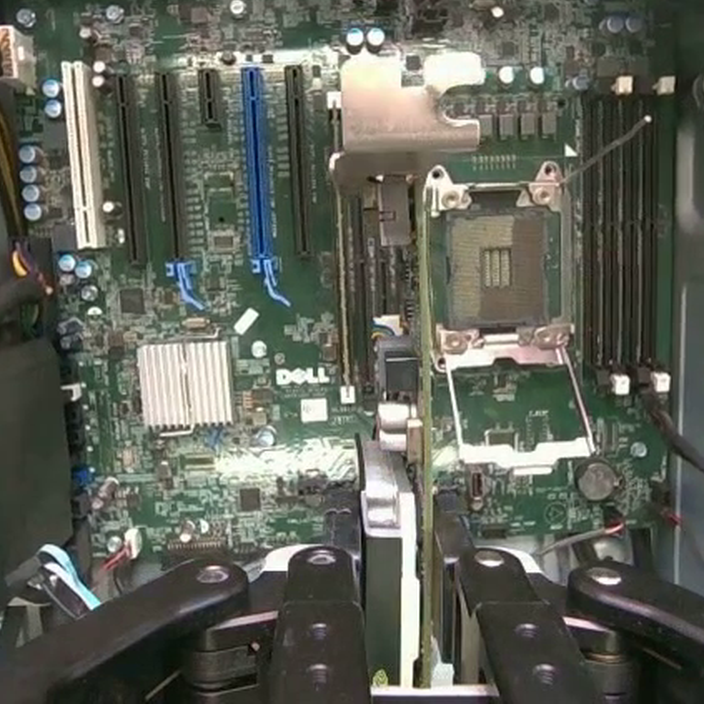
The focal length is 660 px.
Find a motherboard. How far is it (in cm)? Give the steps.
Pixel: (292, 283)
Endpoints: (56, 269), (669, 224)
Size in pixels = sqrt((669 - 56)^2 + (269 - 224)^2) = 615 px
Real size: about 30.5 cm
Depth = focal length * real size / size in pixels = 660 * 30.5 / 615 = 32.7 cm
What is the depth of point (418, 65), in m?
0.316
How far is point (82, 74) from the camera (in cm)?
30.1
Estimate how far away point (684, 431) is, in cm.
33.3
